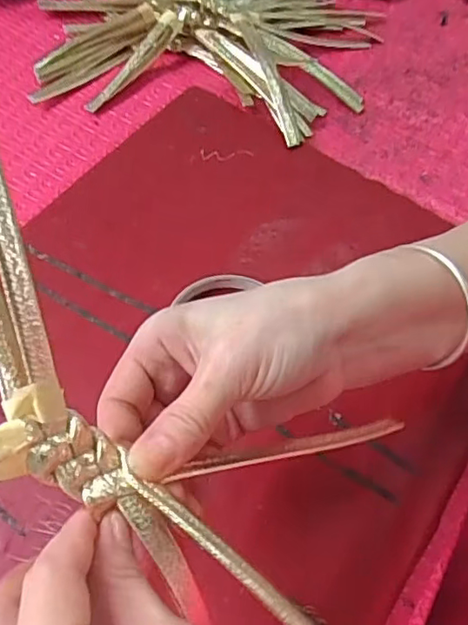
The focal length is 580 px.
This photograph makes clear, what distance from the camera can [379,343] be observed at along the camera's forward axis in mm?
236

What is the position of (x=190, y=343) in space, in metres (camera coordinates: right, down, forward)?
(-0.016, 0.012, 0.219)

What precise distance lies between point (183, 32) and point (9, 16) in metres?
0.163

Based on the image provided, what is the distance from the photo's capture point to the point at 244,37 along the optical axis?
19.81 inches

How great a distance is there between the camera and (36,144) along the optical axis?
454 millimetres

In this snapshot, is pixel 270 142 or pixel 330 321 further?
pixel 270 142

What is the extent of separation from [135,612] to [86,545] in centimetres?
2.4

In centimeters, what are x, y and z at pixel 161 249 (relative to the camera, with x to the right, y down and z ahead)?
(-4.9, -4.1, 38.9)

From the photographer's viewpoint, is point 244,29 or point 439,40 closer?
point 244,29

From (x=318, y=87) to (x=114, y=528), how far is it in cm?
42.3

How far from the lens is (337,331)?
22.0cm

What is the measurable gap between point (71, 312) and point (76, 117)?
0.201 m

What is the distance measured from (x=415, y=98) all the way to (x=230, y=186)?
0.210 m

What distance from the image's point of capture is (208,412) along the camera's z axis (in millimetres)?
200

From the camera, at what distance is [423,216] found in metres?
0.430

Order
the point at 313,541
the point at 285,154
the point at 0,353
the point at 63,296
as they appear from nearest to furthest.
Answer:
the point at 0,353 < the point at 313,541 < the point at 63,296 < the point at 285,154

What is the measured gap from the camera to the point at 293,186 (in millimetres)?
423

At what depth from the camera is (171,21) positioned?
19.82 inches

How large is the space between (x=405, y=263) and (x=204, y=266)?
15.8 cm

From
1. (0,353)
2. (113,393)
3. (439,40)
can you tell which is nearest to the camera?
(0,353)

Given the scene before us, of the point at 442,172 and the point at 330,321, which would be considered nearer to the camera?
the point at 330,321

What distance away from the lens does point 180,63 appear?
524 millimetres

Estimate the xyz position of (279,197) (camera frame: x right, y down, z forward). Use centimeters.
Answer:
(3.2, -8.0, 41.5)
